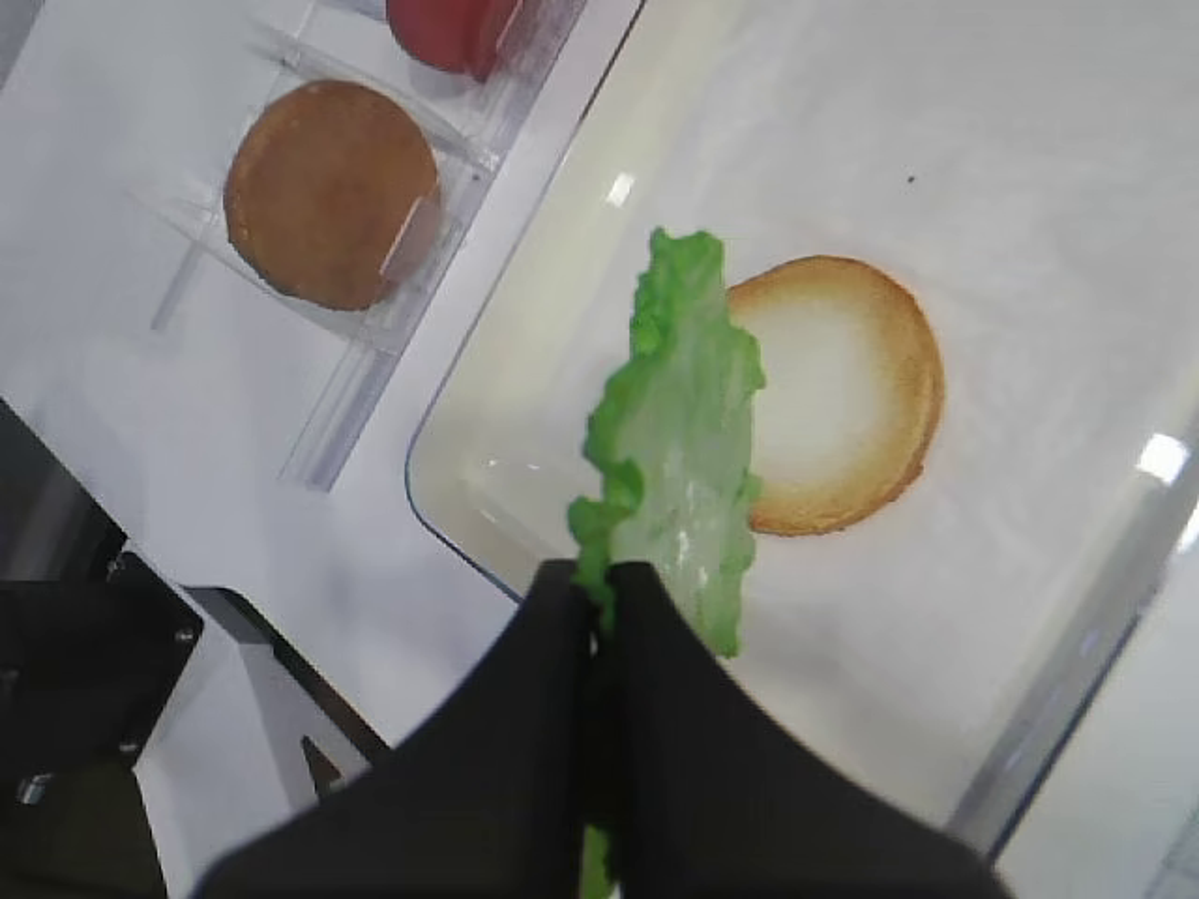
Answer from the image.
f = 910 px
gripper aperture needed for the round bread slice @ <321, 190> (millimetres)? 71
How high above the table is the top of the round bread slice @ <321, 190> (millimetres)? 97
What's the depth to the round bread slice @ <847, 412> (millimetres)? 299
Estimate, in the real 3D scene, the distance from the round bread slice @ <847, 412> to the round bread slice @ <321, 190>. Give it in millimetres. 226
